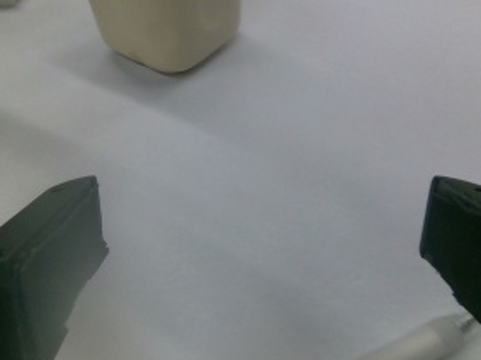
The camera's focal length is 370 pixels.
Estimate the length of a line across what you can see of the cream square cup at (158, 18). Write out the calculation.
Physical size ≈ 9.4 cm
Edges: (96, 18), (238, 18)
Size in pixels = 238 − 96 = 142 px
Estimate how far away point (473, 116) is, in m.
0.21
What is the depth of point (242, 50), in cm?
26.2
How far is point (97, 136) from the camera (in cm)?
21.3
